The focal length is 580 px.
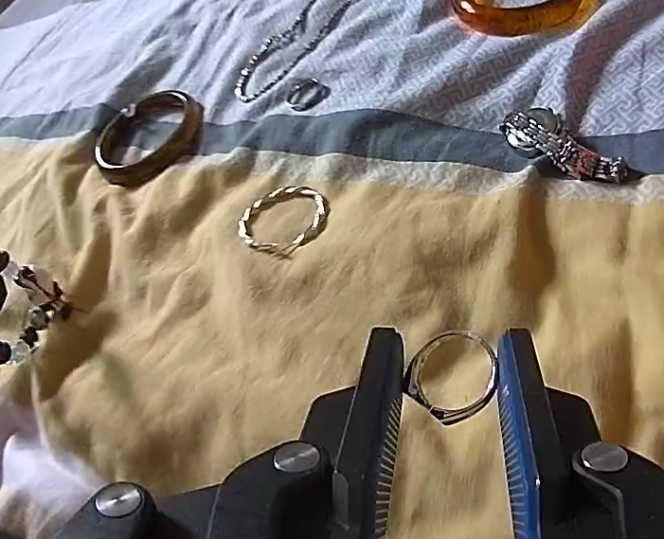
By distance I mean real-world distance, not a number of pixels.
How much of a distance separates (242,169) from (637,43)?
206mm

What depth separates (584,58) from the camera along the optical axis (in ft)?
0.785

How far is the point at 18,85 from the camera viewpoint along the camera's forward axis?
1.721 ft

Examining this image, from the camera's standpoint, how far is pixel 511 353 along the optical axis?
107 mm

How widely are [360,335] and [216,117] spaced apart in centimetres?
18.5

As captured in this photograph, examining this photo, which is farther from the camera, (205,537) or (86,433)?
(86,433)

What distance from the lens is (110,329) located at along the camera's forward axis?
10.61 inches

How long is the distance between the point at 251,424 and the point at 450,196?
0.382 ft

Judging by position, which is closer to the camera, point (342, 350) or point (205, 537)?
point (205, 537)

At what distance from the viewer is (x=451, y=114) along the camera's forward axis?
253 mm

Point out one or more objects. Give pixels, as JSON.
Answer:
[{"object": "thin silver ring", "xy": [454, 377]}]

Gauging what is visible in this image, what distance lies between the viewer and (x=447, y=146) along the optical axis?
24.4 centimetres

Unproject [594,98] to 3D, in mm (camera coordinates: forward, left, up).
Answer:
(226, -112, 74)

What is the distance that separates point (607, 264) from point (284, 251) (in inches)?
5.11

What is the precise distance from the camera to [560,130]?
0.223 m

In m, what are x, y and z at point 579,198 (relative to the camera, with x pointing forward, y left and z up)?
(0.203, -0.092, 0.026)

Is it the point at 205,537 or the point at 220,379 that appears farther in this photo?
the point at 220,379

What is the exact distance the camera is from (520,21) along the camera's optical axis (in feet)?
0.882
